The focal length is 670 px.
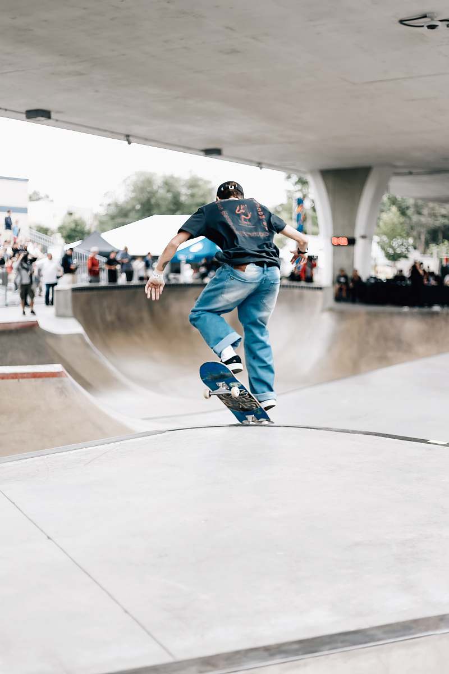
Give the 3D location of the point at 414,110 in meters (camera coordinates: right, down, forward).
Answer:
(4.26, -5.07, 15.13)

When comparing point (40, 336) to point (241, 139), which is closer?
point (40, 336)

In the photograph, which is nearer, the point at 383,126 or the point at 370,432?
the point at 370,432

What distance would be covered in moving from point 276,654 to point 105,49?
10.4 meters

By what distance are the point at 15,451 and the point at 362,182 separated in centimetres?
2064

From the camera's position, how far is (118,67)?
11609 millimetres

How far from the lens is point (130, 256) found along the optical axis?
26844 mm

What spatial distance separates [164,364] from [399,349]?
24.3 ft

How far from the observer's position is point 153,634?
185cm

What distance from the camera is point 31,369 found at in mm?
6285

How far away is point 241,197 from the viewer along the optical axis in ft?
15.8

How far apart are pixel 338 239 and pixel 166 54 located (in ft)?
49.8

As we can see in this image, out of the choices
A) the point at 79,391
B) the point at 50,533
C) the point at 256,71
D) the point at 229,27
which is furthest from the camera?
the point at 256,71

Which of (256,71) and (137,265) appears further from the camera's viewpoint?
(137,265)

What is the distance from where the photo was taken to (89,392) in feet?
45.7

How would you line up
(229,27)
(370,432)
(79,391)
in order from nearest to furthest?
(370,432) < (79,391) < (229,27)

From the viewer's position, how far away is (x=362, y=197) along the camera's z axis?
24375mm

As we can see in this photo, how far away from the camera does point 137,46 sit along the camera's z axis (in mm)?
10297

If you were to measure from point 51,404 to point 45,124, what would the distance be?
39.4 ft

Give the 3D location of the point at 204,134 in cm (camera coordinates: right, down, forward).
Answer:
(-55, -544, 1812)

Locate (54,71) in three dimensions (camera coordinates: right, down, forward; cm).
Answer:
(-301, -469, 1192)

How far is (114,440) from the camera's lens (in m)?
3.98

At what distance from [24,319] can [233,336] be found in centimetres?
944
